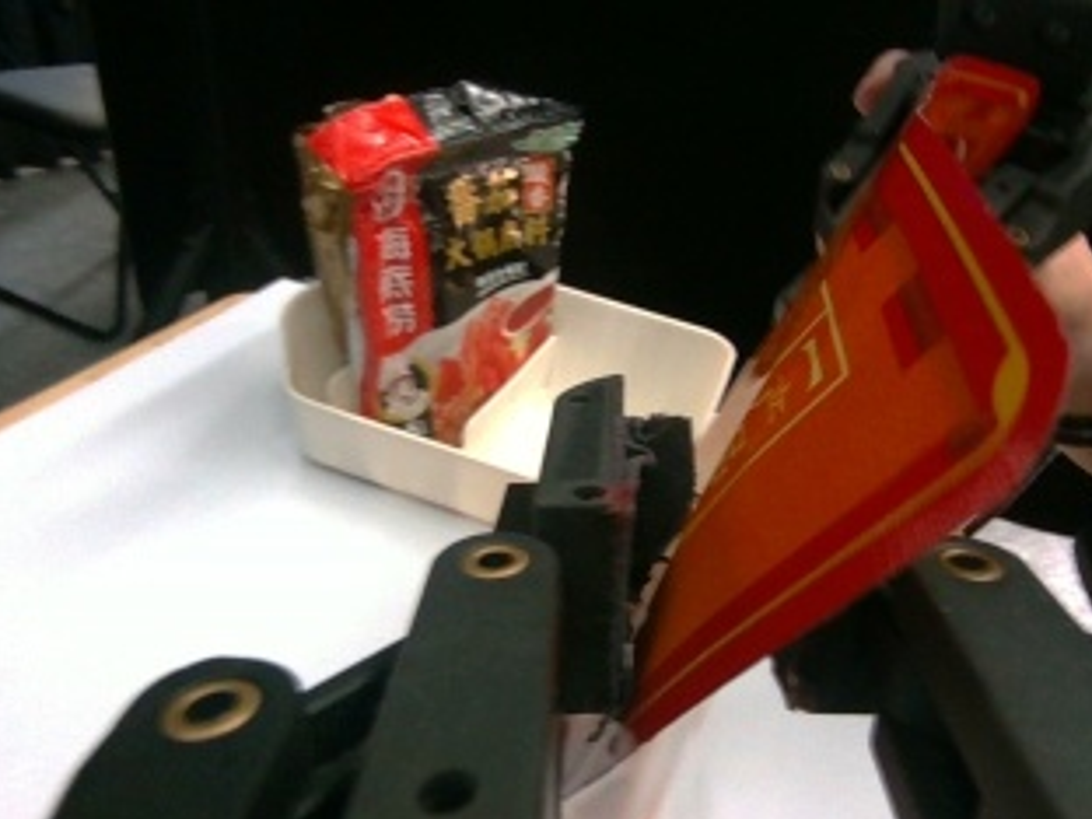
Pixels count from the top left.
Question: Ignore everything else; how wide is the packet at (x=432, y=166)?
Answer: Approximately 13.7 centimeters

